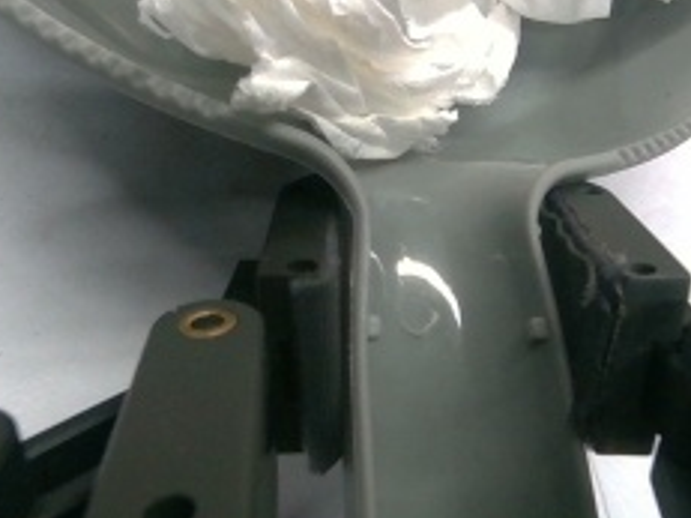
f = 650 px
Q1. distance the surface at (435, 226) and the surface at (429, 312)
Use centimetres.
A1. 1.3 centimeters.

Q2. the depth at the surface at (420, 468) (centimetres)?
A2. 7.2 centimeters.

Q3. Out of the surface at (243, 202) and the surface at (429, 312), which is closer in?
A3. The surface at (429, 312).

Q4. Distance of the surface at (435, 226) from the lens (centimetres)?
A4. 8.8 centimeters.

